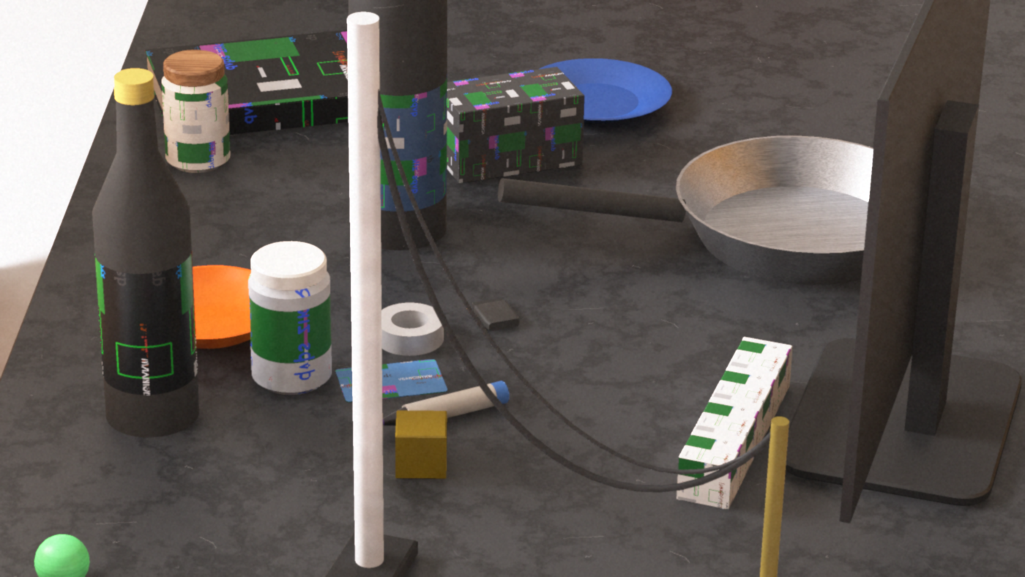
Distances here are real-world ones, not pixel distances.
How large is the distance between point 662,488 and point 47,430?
0.562 metres

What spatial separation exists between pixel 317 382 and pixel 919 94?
0.583 meters

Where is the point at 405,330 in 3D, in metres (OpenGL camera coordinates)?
(-0.091, -0.036, -2.265)

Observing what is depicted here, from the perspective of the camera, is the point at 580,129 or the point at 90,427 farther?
the point at 580,129

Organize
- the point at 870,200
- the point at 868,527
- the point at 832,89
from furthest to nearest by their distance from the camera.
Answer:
the point at 832,89
the point at 868,527
the point at 870,200

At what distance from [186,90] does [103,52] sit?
73.57 inches

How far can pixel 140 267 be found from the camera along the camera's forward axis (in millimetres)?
2070

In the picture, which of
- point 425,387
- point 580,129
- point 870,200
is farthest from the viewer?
point 580,129

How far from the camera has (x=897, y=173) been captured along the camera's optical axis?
1.862 m

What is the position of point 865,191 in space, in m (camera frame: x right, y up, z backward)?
(0.335, 0.092, -2.530)

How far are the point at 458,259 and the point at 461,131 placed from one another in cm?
16.4

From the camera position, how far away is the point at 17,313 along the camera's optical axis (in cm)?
358.0

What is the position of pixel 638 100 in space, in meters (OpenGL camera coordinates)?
(0.129, 0.192, -2.718)

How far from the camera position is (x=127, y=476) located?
2.094 meters

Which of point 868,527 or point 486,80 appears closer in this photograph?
point 868,527

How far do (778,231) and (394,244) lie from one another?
357 millimetres

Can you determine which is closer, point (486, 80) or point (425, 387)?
point (425, 387)

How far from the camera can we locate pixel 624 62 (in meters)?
2.769

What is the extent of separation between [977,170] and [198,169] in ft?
2.481

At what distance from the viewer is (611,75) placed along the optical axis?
2759mm

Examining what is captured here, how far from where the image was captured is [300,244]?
2195mm

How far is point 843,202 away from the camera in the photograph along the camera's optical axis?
252.4 cm

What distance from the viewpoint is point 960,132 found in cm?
201.9
